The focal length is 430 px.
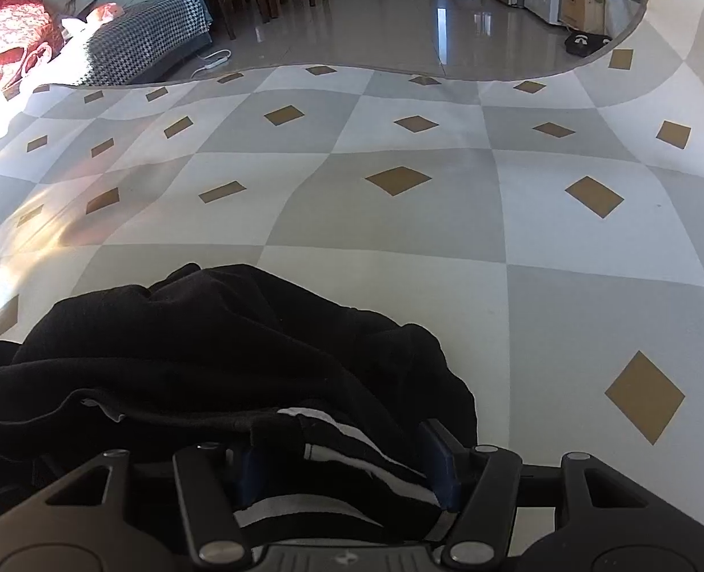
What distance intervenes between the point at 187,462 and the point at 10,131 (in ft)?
3.050

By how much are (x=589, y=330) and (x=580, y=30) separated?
6.562 ft

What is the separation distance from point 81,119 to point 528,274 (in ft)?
2.720

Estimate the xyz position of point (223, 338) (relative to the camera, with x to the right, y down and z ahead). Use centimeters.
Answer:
(-4.6, 1.8, 14.6)

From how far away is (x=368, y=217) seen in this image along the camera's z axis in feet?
1.061

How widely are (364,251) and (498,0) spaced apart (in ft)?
10.134

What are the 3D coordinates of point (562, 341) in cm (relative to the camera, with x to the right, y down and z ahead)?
(12.7, 3.1, 23.3)

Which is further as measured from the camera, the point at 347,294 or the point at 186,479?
the point at 347,294

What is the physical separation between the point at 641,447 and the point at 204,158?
506mm

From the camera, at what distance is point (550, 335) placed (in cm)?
23.7

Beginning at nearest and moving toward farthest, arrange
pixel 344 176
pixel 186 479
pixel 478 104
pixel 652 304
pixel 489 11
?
pixel 186 479 < pixel 652 304 < pixel 344 176 < pixel 478 104 < pixel 489 11

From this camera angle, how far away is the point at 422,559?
0.052 meters

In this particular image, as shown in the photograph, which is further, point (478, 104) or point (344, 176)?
point (478, 104)

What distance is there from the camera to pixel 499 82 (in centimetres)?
62.9

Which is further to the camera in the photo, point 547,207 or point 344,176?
point 344,176

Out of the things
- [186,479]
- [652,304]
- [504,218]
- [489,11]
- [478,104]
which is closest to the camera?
[186,479]

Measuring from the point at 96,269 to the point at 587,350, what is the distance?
0.384 metres

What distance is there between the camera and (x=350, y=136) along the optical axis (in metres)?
0.485

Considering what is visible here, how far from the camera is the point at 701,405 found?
0.186 m

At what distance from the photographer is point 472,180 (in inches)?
13.66

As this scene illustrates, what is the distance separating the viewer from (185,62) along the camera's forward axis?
5.609 ft

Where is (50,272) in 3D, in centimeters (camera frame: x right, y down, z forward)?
(-29.4, -2.1, 34.1)

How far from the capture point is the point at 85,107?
70.2 centimetres
